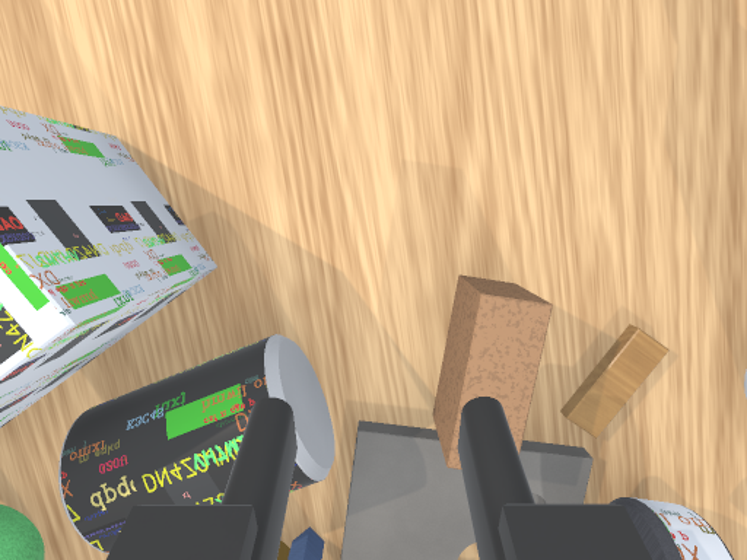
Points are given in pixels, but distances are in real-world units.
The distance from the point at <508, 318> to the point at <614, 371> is 9.6 centimetres.
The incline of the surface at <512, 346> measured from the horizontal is 0°.
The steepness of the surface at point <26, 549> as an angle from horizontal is 73°.
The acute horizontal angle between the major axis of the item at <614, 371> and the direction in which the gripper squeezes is 55°.
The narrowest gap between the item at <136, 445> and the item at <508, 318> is 5.5 centimetres.
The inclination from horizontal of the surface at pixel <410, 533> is 0°.
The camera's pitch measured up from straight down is 9°.
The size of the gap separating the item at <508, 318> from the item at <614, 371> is 4.1 centimetres.
